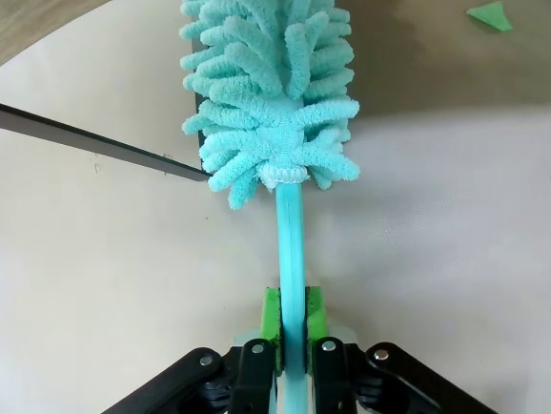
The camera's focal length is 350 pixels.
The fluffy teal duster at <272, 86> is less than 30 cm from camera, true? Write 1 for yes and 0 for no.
1

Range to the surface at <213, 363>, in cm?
9.9 cm

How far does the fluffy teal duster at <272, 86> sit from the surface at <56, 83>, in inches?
9.1 in

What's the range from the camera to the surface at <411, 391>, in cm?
8.3 cm

